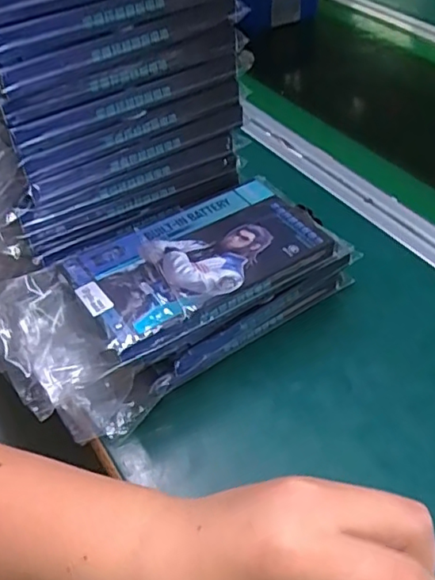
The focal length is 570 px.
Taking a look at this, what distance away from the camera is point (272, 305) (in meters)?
0.406

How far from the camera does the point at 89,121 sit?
1.214 ft

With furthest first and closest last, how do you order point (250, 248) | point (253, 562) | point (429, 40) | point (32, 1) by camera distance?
point (429, 40) → point (250, 248) → point (32, 1) → point (253, 562)

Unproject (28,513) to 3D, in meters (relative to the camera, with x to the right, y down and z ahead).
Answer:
(-0.081, 0.096, 0.245)

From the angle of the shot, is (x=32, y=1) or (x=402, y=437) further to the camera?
(x=402, y=437)

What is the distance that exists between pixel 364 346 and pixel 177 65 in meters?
0.229

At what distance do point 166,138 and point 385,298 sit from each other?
201 millimetres

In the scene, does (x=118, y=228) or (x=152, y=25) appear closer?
(x=152, y=25)

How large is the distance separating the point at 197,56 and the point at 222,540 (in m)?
0.310

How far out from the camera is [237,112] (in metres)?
0.425

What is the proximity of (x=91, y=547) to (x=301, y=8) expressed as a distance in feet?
2.626

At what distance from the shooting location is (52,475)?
265mm

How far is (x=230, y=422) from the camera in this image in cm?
38.5

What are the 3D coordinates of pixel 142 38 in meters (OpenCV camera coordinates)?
(-0.045, -0.152, 0.363)

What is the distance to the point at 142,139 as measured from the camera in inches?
15.58

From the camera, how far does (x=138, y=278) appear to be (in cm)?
37.6

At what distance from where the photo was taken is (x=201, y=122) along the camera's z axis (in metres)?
0.413

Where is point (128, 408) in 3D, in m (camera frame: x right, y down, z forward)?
(-0.057, 0.077, 0.371)

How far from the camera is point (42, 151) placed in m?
0.365

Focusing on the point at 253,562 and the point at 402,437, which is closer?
the point at 253,562

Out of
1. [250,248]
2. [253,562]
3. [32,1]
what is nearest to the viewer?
[253,562]

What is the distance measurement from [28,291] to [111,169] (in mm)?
100

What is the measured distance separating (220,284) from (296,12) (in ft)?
2.017
